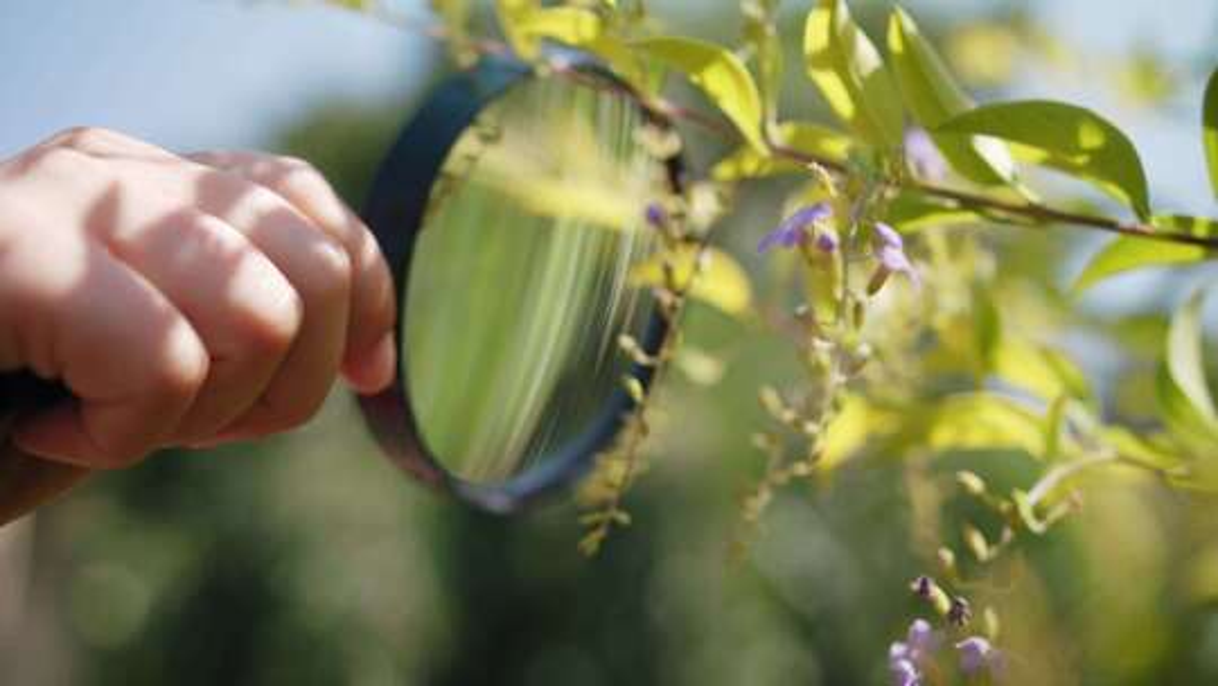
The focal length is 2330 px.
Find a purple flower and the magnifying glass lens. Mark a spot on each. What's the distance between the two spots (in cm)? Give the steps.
Purple flower: pixel (795, 229), depth ≈ 42.5 cm
Magnifying glass lens: pixel (531, 276), depth ≈ 60.7 cm
Gap across the image ≈ 5.4 cm
Depth gap = 60.7 − 42.5 = 18.2 cm
Total distance = √(gap across the image² + depth gap²) = √(5.4² + 18.2²) = 19.0 cm
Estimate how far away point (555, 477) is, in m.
0.566
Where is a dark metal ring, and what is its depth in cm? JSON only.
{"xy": [400, 244], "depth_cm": 49.3}
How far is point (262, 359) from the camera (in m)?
0.421
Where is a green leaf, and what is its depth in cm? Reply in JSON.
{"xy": [1065, 145], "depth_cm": 45.4}
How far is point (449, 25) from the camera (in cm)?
56.5
